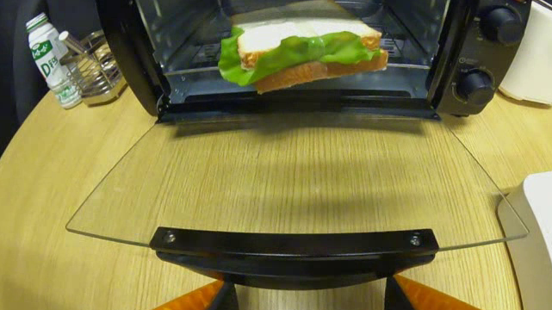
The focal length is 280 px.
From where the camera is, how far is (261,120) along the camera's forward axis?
0.274 meters

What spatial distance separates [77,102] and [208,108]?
10.49 inches

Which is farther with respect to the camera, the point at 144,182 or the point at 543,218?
the point at 144,182

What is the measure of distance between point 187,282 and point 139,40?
0.210 m

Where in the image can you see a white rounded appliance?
(546, 55)

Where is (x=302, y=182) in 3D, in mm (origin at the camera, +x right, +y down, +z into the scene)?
(21, 25, 219)

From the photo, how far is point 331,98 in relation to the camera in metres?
0.236

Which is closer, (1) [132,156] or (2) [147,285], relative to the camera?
(2) [147,285]

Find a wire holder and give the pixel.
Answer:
[97, 67]

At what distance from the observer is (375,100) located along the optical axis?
23.3cm

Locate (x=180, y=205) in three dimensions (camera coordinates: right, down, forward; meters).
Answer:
(-0.077, 0.045, 0.214)

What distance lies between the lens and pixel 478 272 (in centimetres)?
14.9

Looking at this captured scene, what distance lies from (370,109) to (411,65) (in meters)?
0.061

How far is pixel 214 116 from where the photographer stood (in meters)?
0.248

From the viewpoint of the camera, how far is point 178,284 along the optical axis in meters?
0.168

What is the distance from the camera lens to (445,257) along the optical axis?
162 mm

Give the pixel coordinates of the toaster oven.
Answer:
[308, 23]

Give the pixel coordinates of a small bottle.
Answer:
(51, 58)

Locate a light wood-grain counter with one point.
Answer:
(34,226)

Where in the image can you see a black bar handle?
(295, 247)

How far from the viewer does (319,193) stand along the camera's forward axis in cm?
21.1

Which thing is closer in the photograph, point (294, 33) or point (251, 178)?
point (294, 33)

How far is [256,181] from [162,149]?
4.15 inches
